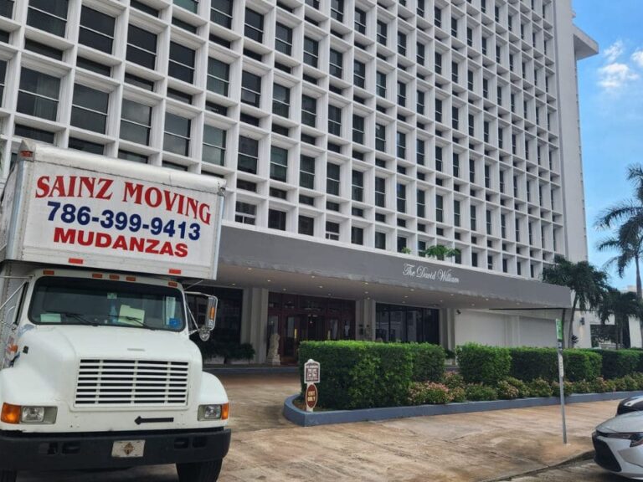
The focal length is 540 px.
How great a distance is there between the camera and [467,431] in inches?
456

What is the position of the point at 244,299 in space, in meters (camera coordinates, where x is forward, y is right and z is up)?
(25.97, -3.73, -2.82)

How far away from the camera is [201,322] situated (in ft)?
81.1

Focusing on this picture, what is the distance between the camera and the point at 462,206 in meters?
39.1

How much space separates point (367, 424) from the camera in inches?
452

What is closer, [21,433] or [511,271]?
[21,433]

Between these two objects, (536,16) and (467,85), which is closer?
(467,85)

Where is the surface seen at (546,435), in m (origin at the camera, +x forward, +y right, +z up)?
(11.66, 4.68, -4.07)

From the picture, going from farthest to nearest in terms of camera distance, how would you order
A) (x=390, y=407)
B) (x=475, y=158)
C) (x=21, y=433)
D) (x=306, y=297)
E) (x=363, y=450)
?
(x=475, y=158) → (x=306, y=297) → (x=390, y=407) → (x=363, y=450) → (x=21, y=433)

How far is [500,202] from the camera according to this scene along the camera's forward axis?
140ft

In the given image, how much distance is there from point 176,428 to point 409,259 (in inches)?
729

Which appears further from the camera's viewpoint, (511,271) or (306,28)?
(511,271)

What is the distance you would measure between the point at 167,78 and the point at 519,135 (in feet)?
104

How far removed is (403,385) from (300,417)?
9.73 feet

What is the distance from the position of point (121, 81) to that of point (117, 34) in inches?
95.9

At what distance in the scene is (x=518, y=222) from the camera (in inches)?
1757

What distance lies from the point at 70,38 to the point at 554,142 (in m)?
41.8

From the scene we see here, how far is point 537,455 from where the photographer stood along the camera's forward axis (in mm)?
9820

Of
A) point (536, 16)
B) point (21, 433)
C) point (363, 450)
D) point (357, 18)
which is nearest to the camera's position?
point (21, 433)

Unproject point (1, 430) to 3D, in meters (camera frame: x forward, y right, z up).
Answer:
(4.90, -3.03, -1.80)

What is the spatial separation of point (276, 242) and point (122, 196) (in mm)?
11433

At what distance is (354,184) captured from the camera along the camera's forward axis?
32457 mm

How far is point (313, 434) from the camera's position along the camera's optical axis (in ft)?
33.4
